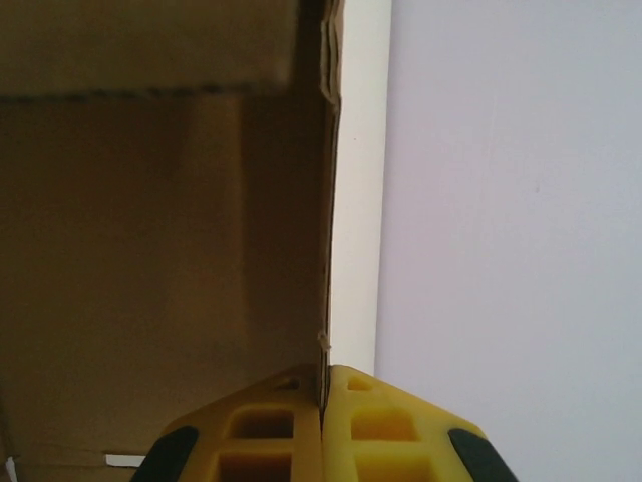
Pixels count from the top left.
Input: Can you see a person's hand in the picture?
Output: No
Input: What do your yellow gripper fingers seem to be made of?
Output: They seem to be made of plastic.
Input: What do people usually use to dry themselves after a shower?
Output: A towel
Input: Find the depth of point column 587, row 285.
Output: 43.8 cm.
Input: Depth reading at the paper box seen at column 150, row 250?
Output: Somewhere near 12.1 cm.
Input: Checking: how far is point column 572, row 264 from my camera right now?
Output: It's 43.7 cm away.
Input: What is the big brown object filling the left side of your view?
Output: An open cardboard box
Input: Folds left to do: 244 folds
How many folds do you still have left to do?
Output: 244 folds
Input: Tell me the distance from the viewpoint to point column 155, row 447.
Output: Around 5.9 cm.
